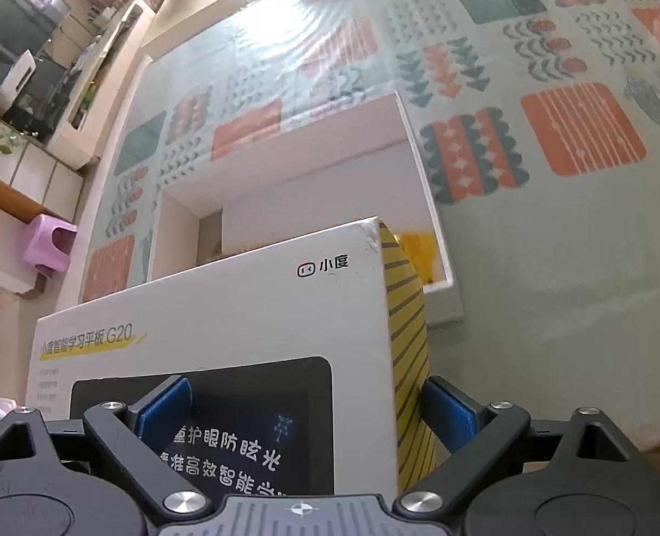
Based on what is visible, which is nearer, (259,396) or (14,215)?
(259,396)

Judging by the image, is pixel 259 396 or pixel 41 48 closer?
pixel 259 396

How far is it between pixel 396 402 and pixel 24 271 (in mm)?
2596

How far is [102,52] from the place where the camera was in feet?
7.886

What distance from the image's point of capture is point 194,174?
40.8cm

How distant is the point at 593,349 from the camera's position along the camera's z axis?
0.782 feet

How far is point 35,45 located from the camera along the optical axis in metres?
2.039

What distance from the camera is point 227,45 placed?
1.991 ft

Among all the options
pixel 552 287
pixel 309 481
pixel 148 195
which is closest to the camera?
pixel 309 481

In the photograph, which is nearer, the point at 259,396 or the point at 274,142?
the point at 259,396

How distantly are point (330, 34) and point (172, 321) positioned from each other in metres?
0.500

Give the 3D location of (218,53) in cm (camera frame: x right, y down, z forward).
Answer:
(-18.6, -37.2, 60.8)

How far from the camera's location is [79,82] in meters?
2.277

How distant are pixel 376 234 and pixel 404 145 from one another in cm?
27.9

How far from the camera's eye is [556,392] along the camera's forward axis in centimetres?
24.0

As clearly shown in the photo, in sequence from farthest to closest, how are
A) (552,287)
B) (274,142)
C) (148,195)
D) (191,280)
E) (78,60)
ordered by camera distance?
(78,60), (148,195), (274,142), (552,287), (191,280)

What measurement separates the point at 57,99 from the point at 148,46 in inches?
32.97

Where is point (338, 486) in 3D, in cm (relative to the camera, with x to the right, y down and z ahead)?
(0.3, 5.9, 9.9)

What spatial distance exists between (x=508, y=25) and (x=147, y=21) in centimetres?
356.6

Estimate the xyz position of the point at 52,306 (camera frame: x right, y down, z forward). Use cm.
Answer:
(-158.7, 20.6, 191.4)

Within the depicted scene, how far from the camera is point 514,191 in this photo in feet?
1.013

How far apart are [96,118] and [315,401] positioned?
2.852 m

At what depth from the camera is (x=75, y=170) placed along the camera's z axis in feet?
7.339
